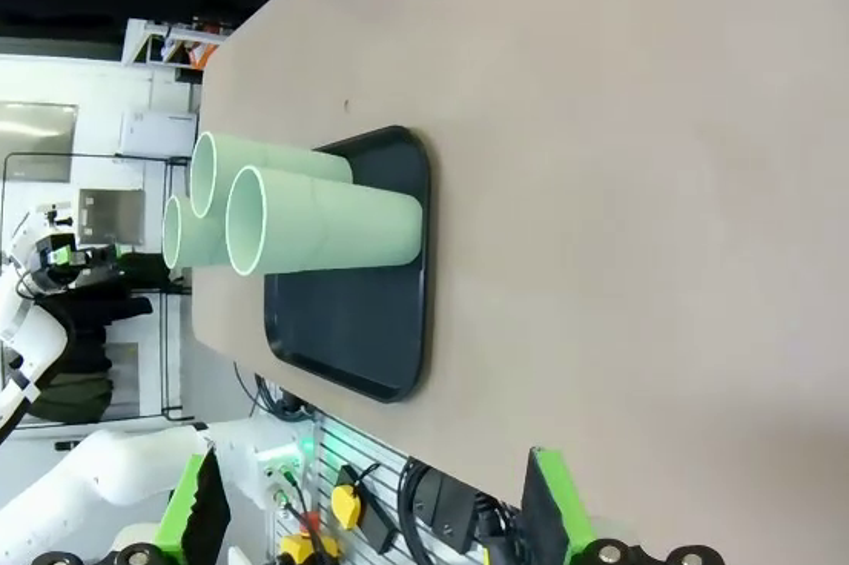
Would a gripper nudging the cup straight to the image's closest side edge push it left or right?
left
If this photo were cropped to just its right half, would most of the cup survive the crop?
no
